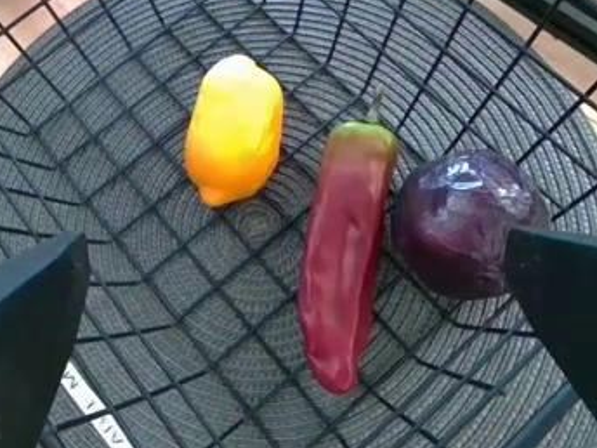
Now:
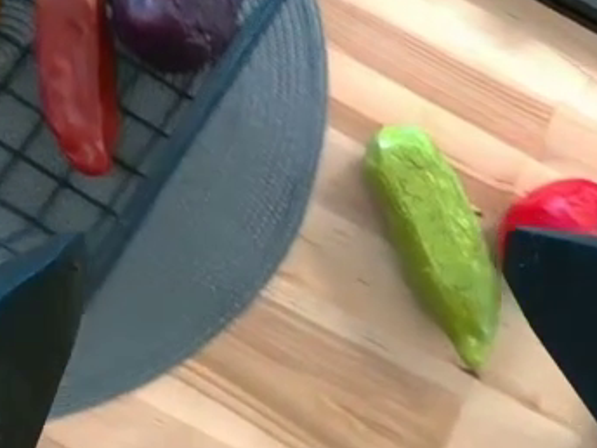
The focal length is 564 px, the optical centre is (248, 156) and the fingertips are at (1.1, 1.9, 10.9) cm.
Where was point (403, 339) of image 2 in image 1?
out of view
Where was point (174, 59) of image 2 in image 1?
[453, 283]
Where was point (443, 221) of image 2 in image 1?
out of view
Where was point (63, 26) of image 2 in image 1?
[340, 218]
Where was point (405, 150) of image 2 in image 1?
out of view
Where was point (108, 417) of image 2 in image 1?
out of view
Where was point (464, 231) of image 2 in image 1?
out of view
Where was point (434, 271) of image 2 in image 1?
out of view
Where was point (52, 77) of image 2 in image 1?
[316, 269]
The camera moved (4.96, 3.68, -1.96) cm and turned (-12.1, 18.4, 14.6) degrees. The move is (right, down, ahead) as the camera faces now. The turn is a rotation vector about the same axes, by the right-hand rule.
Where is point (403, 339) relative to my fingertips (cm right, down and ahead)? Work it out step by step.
Same point in image 1: out of view, so can't triangulate
Depth ≈ 32.4 cm
Right of the camera = (x − centre x) × depth ÷ focal length = (403 − 248) × 32.4 ÷ 564 = 8.9 cm
Down from the camera = (y − centre y) × depth ÷ focal length = (339 − 156) × 32.4 ÷ 564 = 10.5 cm
Offset = (right, down, depth) − fingertips = (8.9, 10.5, 32.4) − (1.1, 1.9, 10.9) = (7.8, 8.6, 21.5) cm
Would the fingertips close on that exact spot? no
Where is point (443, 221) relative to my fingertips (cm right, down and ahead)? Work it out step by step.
Same point in image 1: out of view, so can't triangulate
Depth ≈ 29.5 cm
Right of the camera = (x − centre x) × depth ÷ focal length = (443 − 248) × 29.5 ÷ 564 = 10.2 cm
Down from the camera = (y − centre y) × depth ÷ focal length = (221 − 156) × 29.5 ÷ 564 = 3.4 cm
Offset = (right, down, depth) − fingertips = (10.2, 3.4, 29.5) − (1.1, 1.9, 10.9) = (9.1, 1.5, 18.6) cm
Would the fingertips close on that exact spot? no
